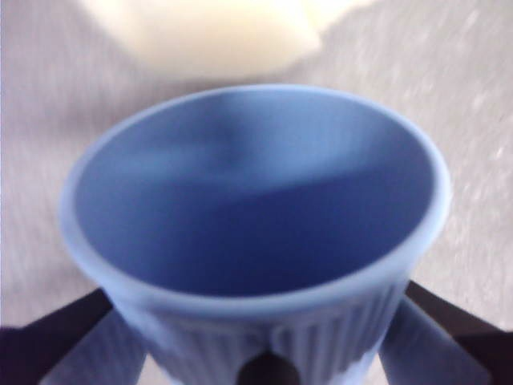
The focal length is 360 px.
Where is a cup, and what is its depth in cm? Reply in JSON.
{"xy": [250, 220], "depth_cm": 13.1}
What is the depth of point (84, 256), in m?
0.060
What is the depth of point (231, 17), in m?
0.166
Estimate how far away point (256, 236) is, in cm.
13.5
